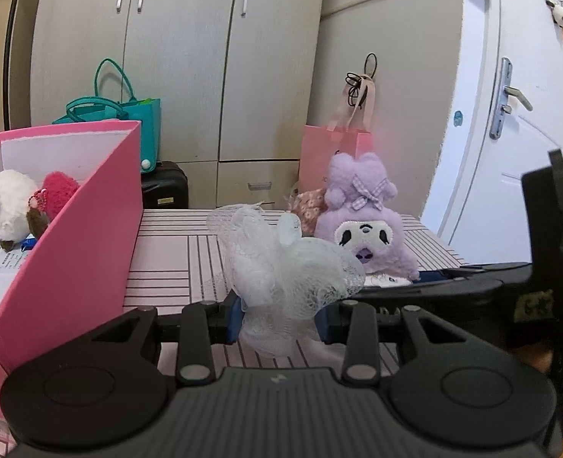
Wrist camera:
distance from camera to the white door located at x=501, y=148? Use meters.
0.578 m
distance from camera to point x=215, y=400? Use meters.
0.049 m
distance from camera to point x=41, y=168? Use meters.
0.243 m
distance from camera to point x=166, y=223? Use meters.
0.309 m
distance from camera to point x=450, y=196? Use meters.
0.605 m
